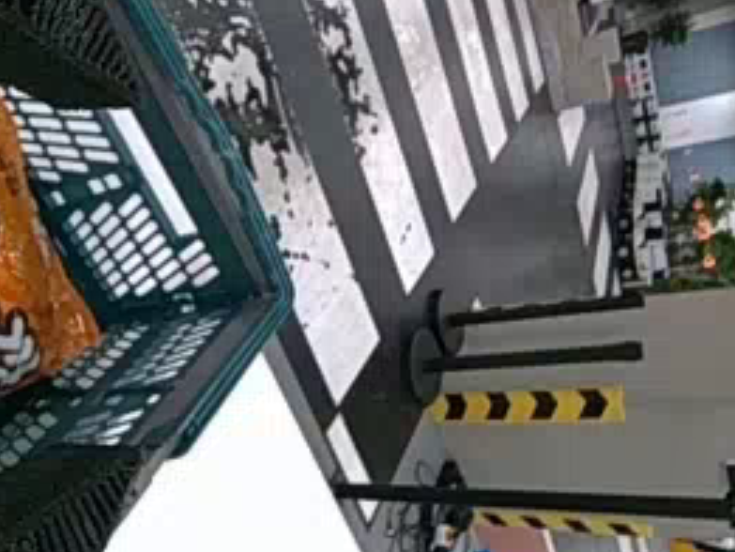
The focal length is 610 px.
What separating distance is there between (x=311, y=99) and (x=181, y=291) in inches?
72.33

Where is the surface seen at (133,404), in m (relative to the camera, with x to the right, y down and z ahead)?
(-0.120, 0.066, 0.312)

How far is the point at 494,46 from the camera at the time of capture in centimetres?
429.4

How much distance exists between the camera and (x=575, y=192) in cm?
647.0

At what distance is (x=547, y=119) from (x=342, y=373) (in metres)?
4.331

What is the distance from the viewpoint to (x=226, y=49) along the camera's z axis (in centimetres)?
174.8

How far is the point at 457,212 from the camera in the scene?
10.712 feet

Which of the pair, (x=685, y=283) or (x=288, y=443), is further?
(x=685, y=283)

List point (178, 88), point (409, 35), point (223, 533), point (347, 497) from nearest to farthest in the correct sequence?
point (178, 88)
point (223, 533)
point (347, 497)
point (409, 35)

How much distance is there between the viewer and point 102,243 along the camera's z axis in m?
0.391

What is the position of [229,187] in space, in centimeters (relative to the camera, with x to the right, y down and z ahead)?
(-7.3, -4.7, 32.3)

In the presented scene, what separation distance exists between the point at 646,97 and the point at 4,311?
13.651 metres

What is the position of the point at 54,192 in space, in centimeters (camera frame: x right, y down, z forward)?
(-19.7, -5.2, 38.2)

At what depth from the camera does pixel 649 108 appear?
481.21 inches

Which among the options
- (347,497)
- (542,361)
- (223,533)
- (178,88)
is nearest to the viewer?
(178,88)

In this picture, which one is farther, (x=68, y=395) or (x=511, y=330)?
(x=511, y=330)

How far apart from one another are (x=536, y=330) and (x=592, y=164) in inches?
219.89

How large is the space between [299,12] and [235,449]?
75.84 inches

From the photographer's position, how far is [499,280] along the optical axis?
3.807m

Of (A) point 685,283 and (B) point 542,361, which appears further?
(A) point 685,283

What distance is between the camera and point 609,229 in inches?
338.29

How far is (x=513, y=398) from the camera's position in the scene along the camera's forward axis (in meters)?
2.480

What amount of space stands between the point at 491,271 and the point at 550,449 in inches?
54.13
